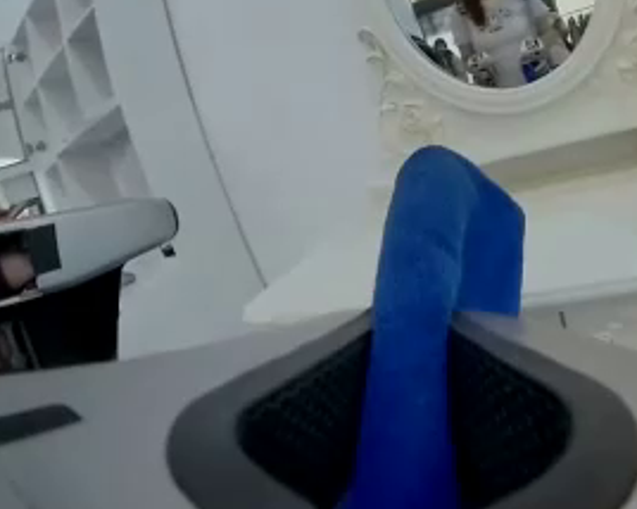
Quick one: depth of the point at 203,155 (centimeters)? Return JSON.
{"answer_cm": 117.8}
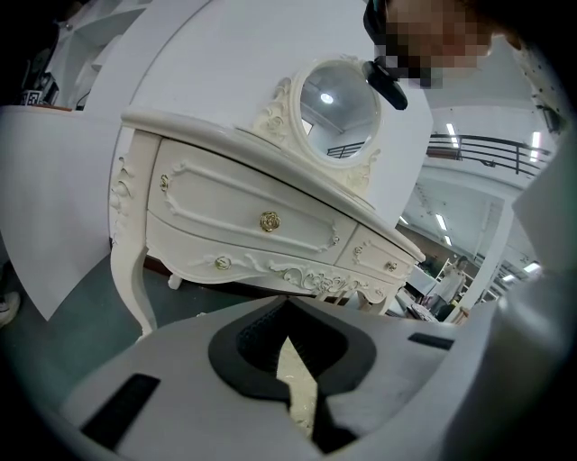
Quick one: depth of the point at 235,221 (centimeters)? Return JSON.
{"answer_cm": 19.3}
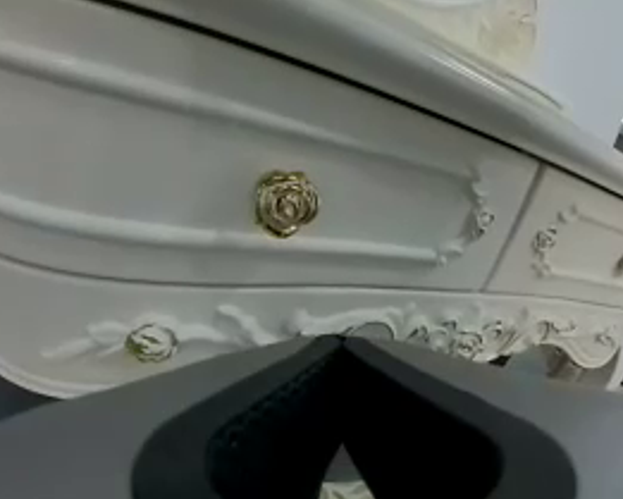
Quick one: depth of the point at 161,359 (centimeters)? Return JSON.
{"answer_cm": 19.6}
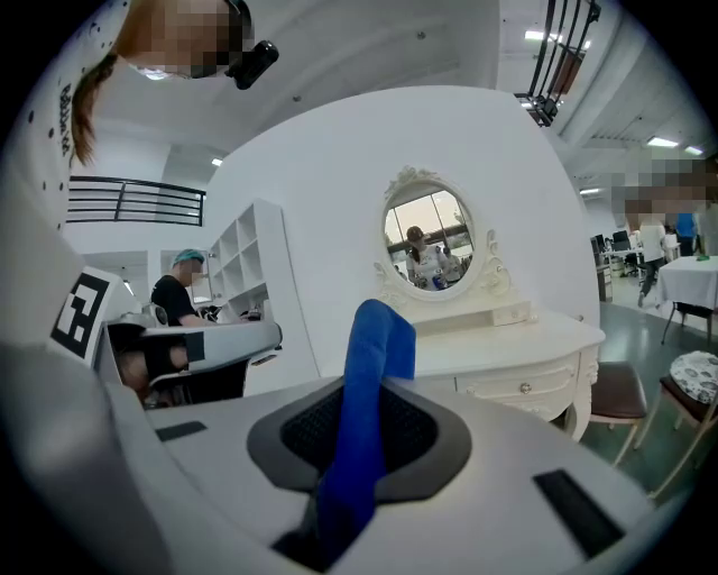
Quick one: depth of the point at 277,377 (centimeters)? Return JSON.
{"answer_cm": 95.5}
